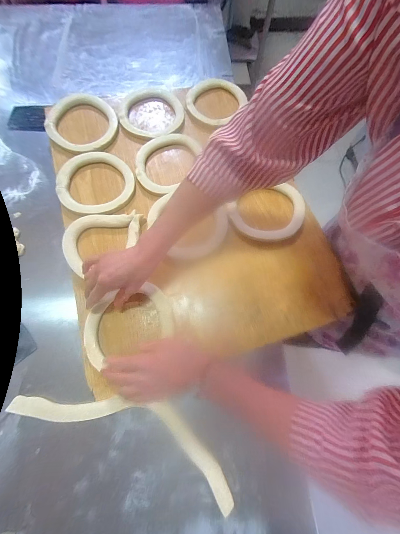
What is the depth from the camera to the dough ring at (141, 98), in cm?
57.2
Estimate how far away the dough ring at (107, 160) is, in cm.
49.6
